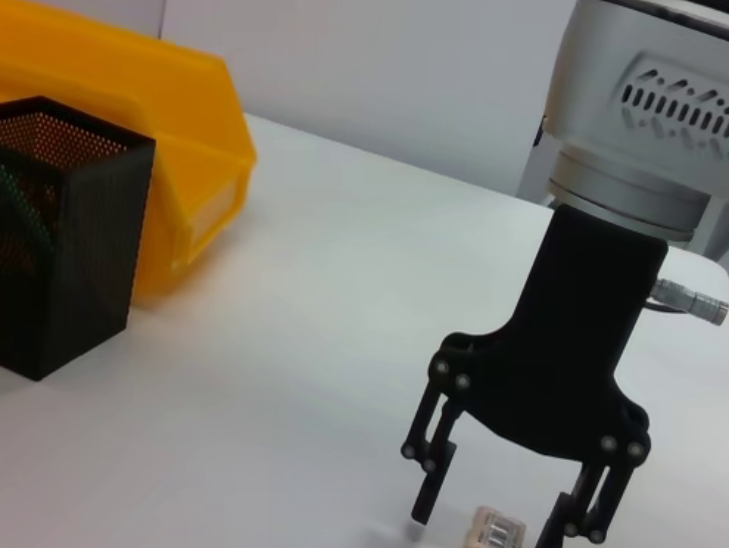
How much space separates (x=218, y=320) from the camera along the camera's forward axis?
1.722ft

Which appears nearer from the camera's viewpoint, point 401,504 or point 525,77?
point 401,504

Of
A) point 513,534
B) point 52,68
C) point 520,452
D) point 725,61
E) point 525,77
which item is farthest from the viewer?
point 525,77

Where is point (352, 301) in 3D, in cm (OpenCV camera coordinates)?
(-0.8, 1.8, 58.8)

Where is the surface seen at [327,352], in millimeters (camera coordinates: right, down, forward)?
(-21, 46, 521)

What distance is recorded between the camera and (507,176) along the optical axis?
3.046ft

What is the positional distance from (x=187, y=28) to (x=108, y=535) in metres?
0.690

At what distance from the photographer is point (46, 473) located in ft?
1.232

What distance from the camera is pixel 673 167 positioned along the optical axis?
28.3 cm

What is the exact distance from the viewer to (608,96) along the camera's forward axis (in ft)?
0.923

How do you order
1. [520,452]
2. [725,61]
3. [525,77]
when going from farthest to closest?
[525,77] → [520,452] → [725,61]

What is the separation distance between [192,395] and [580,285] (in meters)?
0.216

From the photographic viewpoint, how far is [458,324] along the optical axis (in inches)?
23.36

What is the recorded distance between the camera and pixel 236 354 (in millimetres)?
495

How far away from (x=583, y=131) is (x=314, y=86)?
0.673m

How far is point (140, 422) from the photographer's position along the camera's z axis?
421 millimetres

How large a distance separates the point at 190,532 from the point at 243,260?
26.6 centimetres

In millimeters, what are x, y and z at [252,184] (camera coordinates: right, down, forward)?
(-93, -74, 740)

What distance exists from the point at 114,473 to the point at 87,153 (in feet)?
0.554

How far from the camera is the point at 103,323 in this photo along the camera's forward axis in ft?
1.529

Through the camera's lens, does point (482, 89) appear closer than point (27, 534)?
No

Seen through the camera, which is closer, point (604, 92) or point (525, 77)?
point (604, 92)

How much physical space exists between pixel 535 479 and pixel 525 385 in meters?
0.136
